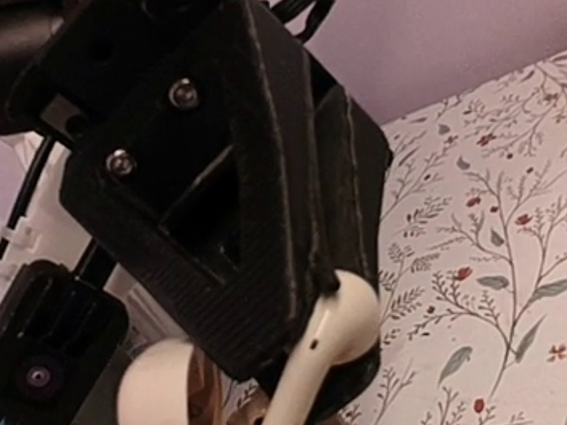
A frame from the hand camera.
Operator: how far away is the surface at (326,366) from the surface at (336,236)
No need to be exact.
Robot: Roughly 3 cm in a straight line.
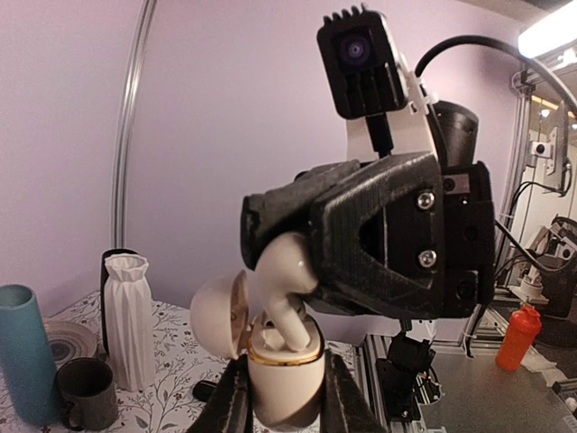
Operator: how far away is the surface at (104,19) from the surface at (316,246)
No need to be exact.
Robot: Roughly 82 cm in a straight line.
